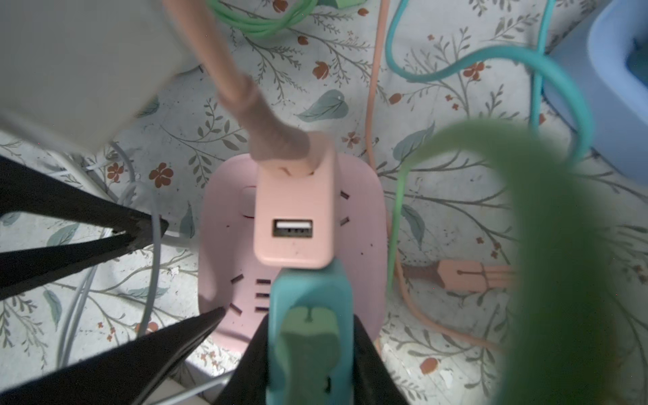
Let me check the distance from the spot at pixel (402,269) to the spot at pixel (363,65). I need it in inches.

~4.9 inches

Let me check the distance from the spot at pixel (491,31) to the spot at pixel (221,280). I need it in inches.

~8.5 inches

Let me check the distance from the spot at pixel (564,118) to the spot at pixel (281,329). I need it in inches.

~7.4 inches

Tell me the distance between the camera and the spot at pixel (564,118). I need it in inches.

~5.2 inches

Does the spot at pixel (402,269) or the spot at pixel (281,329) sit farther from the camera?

The spot at pixel (402,269)

